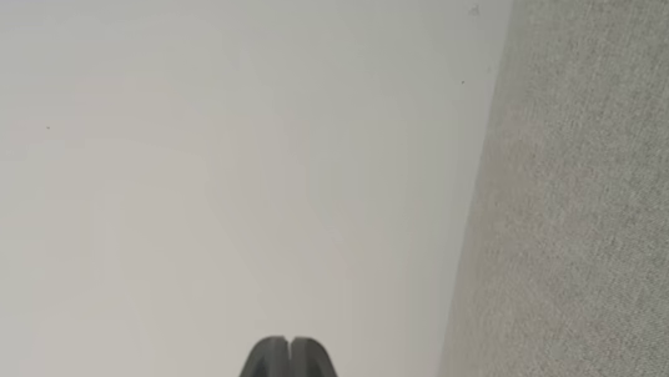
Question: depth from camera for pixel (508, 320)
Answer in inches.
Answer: 12.4

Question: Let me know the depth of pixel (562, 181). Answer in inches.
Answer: 10.5

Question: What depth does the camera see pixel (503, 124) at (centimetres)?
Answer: 34.9

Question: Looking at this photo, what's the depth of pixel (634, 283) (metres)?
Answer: 0.211

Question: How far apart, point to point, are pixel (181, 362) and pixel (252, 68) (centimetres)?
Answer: 33.1

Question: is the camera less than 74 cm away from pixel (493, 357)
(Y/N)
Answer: Y

